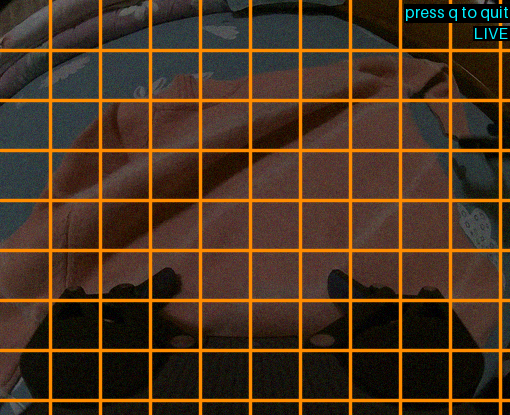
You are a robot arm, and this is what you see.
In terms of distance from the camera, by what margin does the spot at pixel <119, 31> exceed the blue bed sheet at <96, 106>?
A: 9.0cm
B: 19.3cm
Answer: B
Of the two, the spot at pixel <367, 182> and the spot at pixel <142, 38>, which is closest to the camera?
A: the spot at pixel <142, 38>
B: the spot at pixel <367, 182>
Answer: B
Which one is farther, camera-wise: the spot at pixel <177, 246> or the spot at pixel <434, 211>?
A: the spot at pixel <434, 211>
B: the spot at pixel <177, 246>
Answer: A
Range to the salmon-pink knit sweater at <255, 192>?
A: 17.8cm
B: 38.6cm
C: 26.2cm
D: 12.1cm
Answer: A
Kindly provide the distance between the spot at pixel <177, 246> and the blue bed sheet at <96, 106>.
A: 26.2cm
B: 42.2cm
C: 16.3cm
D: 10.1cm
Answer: A
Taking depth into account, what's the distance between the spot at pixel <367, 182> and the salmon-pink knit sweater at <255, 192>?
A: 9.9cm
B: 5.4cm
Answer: A
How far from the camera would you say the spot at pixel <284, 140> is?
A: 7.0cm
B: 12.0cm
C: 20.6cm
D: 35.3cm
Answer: C
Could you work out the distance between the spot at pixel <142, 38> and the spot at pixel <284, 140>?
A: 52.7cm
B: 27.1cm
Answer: A
